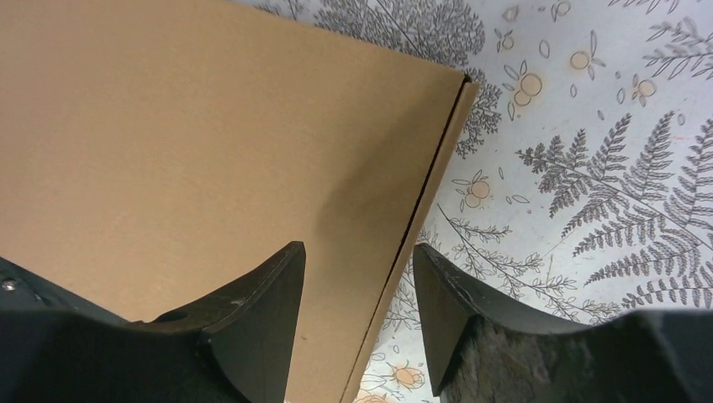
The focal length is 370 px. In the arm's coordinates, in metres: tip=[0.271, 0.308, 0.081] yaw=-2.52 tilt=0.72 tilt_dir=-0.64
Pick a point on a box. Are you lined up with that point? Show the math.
Box: at (221, 133)
Where the gripper would land if lowered vertically: (364, 243)
Offset right in the picture ~ -0.067 m
Offset up in the picture ~ 0.048 m
Picture right, in the arm's axes = (cos(yaw), sin(yaw)) = (cos(-2.52), sin(-2.52)) = (-0.813, -0.582)
Picture up, in the arm's axes = (-sin(yaw), cos(yaw)) = (0.582, -0.813)
Move = offset right * picture right + offset up * picture up = -0.067 * (-0.813, -0.582) + 0.048 * (0.582, -0.813) = (0.082, 0.000) m
Target = tip + move = (0.271, 0.308) + (0.082, 0.000) = (0.353, 0.308) m
Distance to move = sqrt(0.082**2 + 0.000**2) = 0.082 m
Lined up (within 0.02 m)? 0.082 >= 0.02, so no
